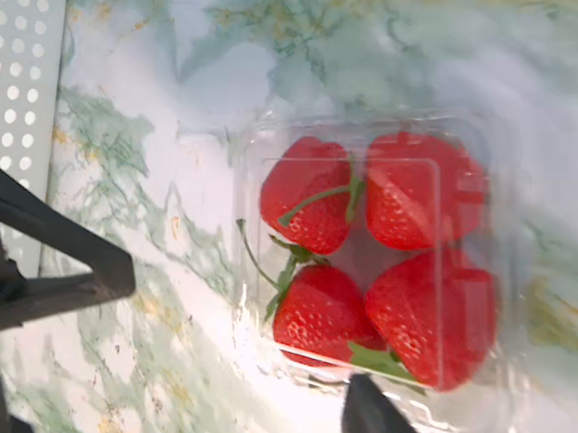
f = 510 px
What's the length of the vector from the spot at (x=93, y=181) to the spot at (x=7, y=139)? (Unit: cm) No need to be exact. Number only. 6
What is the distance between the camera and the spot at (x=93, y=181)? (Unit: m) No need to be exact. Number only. 0.31
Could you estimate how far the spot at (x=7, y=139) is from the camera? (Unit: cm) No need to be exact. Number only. 30
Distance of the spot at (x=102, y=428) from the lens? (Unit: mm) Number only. 319
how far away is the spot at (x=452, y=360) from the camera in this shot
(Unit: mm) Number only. 191
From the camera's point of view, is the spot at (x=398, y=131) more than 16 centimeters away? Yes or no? Yes.
